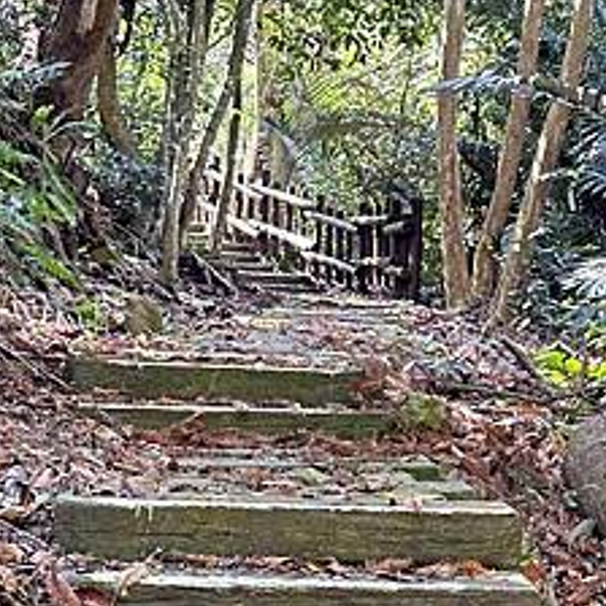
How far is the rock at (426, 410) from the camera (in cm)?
429.3
